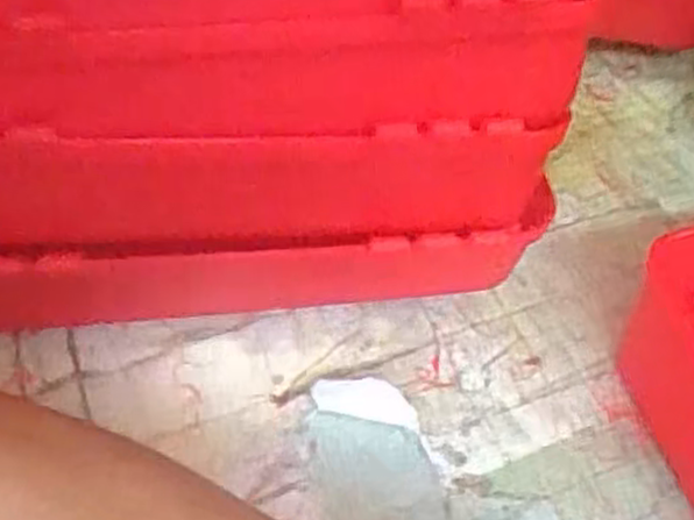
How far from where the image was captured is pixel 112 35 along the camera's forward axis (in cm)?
32.6

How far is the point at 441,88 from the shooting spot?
1.196 feet

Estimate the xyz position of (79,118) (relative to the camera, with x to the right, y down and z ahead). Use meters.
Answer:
(-0.109, -0.058, 0.340)

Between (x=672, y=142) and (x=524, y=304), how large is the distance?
201mm

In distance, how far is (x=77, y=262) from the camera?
1.285ft

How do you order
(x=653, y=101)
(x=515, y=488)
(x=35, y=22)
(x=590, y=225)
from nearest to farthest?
1. (x=35, y=22)
2. (x=515, y=488)
3. (x=590, y=225)
4. (x=653, y=101)

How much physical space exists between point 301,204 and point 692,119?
0.369 meters

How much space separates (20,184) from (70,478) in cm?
13.9

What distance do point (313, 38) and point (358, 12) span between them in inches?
0.85

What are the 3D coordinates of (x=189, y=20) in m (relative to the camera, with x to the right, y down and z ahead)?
(-0.063, -0.096, 0.330)

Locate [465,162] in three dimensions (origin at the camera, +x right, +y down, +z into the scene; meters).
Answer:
(0.054, -0.046, 0.392)

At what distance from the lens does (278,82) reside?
0.354 m

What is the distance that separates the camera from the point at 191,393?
44.5 centimetres

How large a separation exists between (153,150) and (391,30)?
113 mm

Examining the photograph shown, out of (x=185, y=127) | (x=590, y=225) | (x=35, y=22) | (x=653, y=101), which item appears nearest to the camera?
(x=35, y=22)

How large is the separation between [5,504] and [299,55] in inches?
7.70

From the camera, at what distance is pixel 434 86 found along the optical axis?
1.192 ft

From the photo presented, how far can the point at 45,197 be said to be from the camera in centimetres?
36.6

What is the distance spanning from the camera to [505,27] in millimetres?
355

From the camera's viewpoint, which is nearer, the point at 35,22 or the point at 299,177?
the point at 35,22

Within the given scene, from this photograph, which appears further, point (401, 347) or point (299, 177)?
point (401, 347)

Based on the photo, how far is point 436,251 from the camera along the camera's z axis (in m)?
0.428
